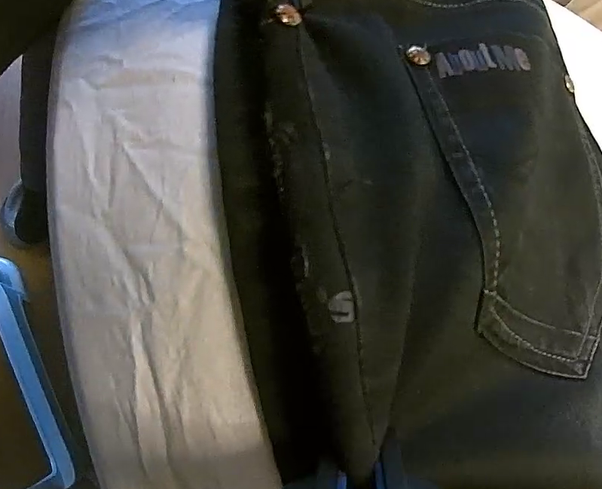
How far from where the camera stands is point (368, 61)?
16.2cm

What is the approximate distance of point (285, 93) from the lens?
0.433 ft

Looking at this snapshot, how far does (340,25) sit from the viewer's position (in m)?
0.165

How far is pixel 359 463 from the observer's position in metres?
0.098

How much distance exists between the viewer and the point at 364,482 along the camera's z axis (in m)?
0.097

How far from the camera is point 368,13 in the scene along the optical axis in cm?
17.4

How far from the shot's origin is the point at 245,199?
13.4 cm

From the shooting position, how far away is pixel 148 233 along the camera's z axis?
13.8 centimetres

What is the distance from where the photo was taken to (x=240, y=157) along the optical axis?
0.135 metres

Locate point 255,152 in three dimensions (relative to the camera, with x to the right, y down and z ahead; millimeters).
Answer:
(-14, -27, 135)
